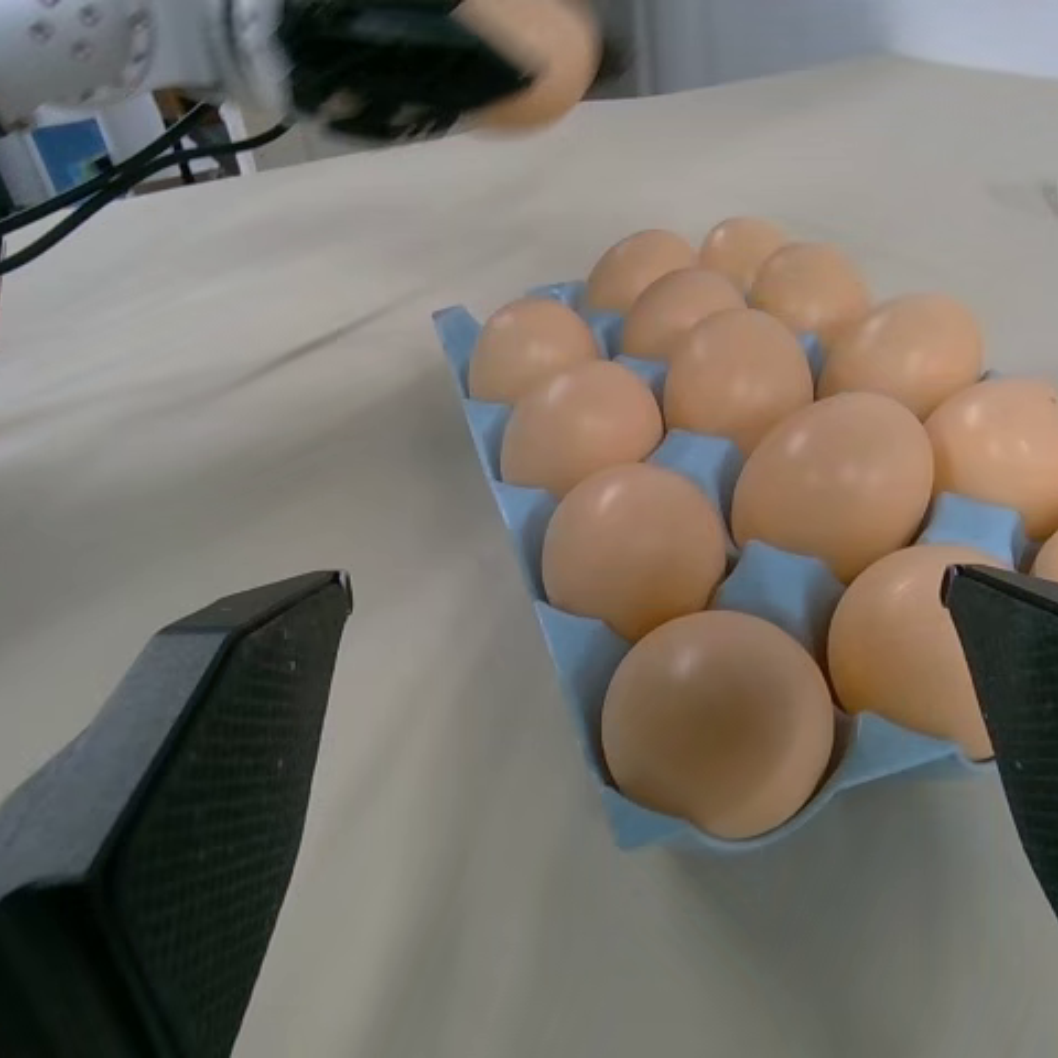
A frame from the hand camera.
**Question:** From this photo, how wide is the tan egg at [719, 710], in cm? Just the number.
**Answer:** 4

